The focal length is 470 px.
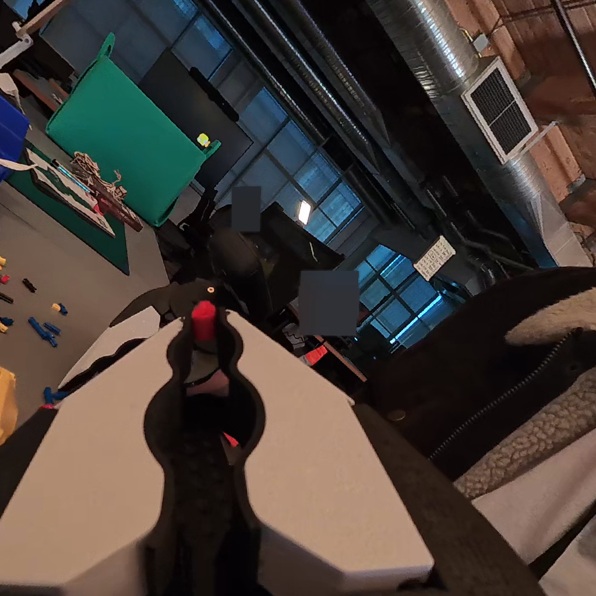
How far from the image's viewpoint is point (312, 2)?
497.1 centimetres

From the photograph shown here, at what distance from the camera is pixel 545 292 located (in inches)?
16.62

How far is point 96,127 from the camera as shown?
127.9 centimetres

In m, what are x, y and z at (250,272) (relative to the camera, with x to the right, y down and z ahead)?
(-0.037, -0.015, 0.330)

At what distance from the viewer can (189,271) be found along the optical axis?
1.566m

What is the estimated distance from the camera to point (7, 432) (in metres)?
0.194

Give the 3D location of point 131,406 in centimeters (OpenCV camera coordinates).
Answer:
(-3.4, 2.2, 8.8)

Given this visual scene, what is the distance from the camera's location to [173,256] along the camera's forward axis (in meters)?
3.604

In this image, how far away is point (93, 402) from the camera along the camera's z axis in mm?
87

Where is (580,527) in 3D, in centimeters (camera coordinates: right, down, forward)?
(15.4, 13.2, 28.2)

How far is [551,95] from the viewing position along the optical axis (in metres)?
4.515

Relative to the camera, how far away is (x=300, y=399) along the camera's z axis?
0.317 ft
